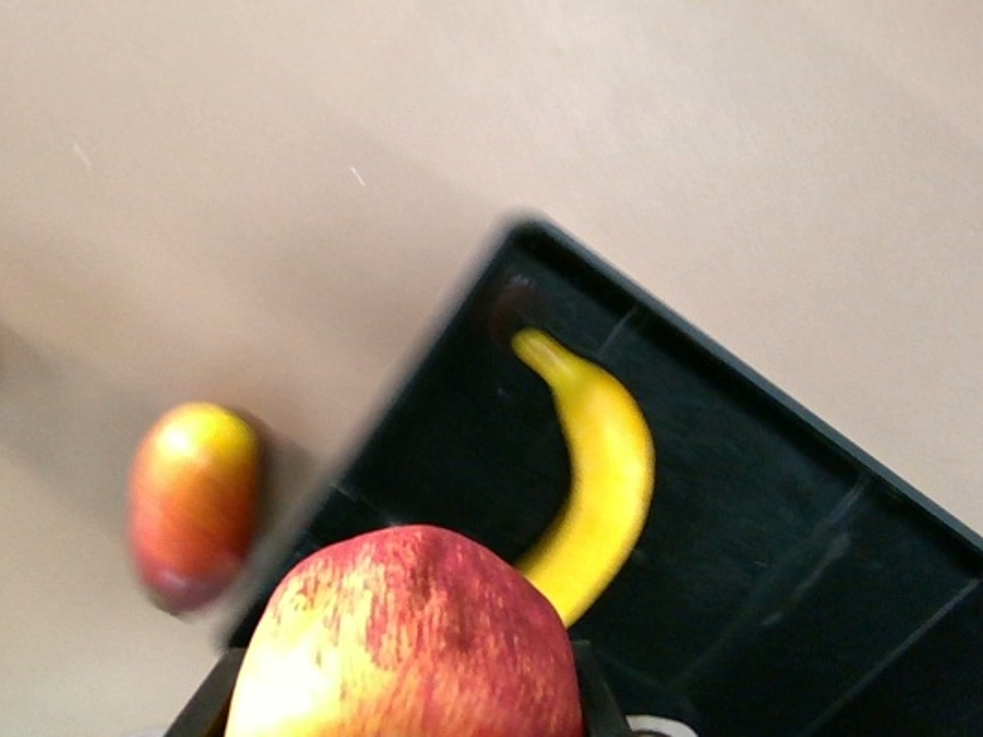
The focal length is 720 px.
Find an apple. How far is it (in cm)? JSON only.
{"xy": [403, 686], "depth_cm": 11.3}
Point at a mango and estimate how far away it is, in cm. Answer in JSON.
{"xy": [194, 501], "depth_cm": 36.2}
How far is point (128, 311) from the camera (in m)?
0.388
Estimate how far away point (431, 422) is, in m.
0.383
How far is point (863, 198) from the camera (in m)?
0.328
